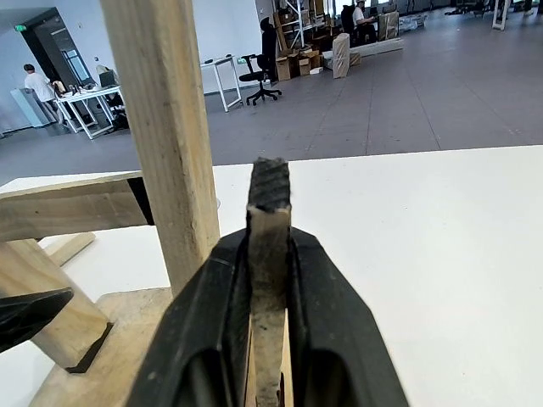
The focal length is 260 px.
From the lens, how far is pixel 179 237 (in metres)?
0.105

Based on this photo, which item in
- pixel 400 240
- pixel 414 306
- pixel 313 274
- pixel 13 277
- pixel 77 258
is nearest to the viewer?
pixel 313 274

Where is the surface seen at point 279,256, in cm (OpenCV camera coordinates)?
(0.3, 1.1, 7.6)

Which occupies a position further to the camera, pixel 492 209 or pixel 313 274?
pixel 492 209

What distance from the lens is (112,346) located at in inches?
6.97

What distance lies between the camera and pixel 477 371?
0.143 meters

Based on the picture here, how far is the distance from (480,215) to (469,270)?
7.3 centimetres

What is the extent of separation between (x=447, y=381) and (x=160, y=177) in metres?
0.181

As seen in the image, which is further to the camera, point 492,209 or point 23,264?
point 492,209

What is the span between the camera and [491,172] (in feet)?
0.938

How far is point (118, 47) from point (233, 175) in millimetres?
350

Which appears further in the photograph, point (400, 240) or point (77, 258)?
point (77, 258)

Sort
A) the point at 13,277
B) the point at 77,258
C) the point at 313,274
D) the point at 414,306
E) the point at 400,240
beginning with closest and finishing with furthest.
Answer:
the point at 313,274 < the point at 13,277 < the point at 414,306 < the point at 400,240 < the point at 77,258

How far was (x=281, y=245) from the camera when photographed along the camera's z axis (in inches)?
2.94

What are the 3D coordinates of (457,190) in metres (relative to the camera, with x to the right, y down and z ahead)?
(0.198, -0.029, 0.273)

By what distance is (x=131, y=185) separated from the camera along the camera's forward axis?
0.110 m

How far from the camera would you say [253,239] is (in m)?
0.074

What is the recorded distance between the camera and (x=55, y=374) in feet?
0.551

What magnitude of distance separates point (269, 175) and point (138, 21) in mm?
54

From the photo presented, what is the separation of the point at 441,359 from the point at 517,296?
0.246ft

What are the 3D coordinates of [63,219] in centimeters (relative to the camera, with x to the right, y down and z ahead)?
(-9.9, 0.1, 12.3)

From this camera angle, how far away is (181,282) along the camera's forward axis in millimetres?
118

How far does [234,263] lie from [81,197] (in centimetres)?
8.9
